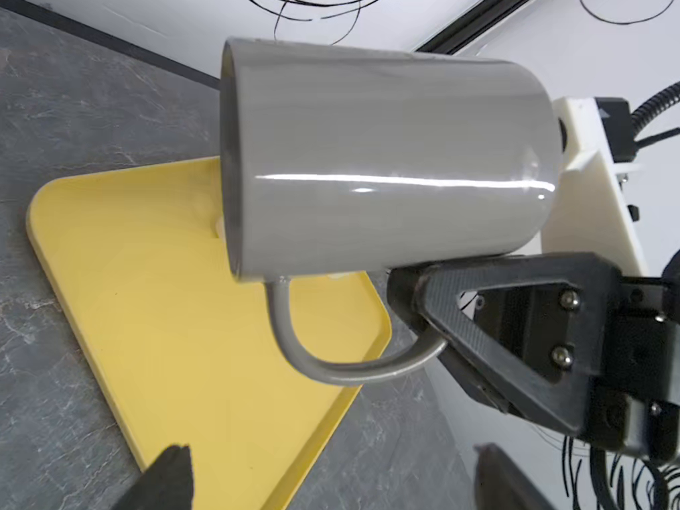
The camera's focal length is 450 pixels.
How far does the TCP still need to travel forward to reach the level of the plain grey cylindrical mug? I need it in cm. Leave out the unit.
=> 6.8
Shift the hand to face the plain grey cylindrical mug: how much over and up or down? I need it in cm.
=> 2.0 to the right / 3.9 up
